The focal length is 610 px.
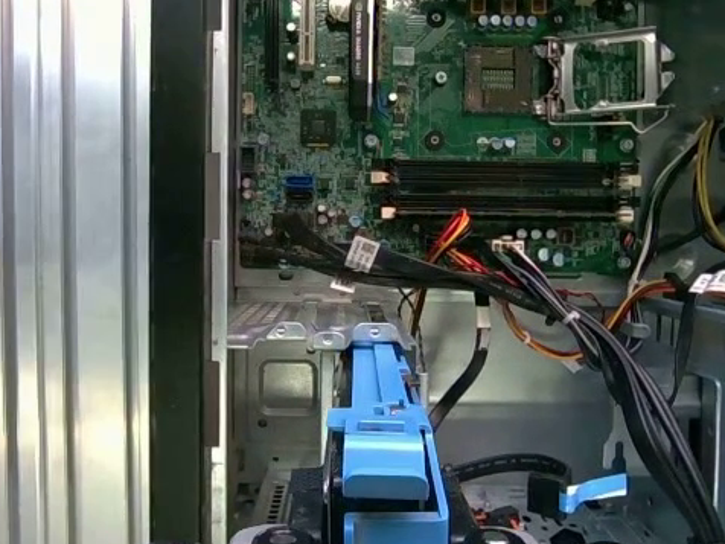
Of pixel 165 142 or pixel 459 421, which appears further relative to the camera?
pixel 459 421

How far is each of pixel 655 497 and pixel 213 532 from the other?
26.4cm

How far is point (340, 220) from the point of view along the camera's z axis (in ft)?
1.209

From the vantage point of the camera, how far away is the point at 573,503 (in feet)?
0.708

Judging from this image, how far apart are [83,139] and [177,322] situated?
0.222m

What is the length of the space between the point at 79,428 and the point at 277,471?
132 mm

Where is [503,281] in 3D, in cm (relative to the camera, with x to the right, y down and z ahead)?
(7.4, 0.5, 32.3)

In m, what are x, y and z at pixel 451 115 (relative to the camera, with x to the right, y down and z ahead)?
(0.054, -0.096, 0.367)

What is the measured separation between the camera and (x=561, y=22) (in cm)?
36.4

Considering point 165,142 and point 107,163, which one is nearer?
point 165,142

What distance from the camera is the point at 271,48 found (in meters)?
0.356

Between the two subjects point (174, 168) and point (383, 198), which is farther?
point (383, 198)

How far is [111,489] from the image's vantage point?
0.392 meters

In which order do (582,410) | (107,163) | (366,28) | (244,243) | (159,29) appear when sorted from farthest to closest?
(582,410), (107,163), (244,243), (366,28), (159,29)

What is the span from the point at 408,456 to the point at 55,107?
0.352 meters

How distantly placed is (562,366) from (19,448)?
0.358 m

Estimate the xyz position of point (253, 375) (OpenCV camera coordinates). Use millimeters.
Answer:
(-70, 66, 387)

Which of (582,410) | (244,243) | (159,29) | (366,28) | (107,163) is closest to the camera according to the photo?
(159,29)

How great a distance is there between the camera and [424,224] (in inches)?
14.37

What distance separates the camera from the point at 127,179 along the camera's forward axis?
0.378 meters

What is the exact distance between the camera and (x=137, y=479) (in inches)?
15.44

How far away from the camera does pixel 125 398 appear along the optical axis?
0.388m

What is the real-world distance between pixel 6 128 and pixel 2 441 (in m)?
0.203
